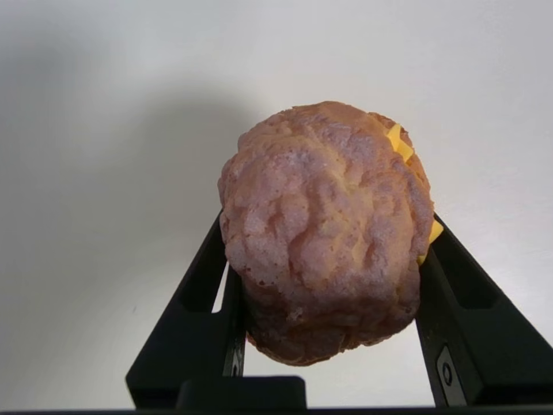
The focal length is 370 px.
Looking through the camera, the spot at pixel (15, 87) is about 215 mm away.
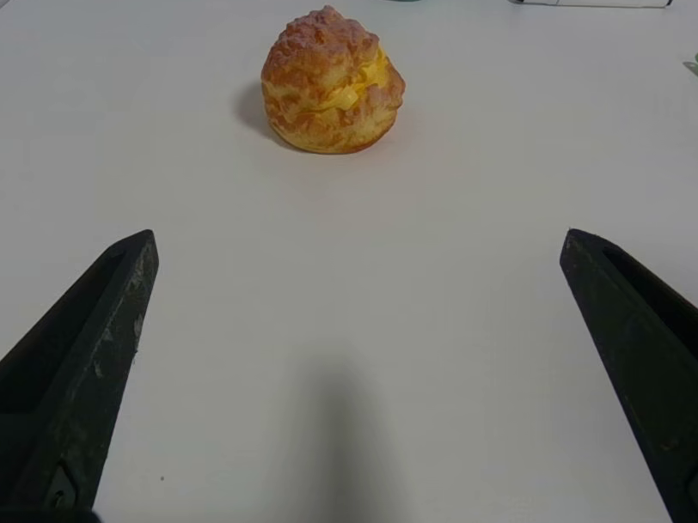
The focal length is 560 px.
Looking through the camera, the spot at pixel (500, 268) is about 258 mm away.
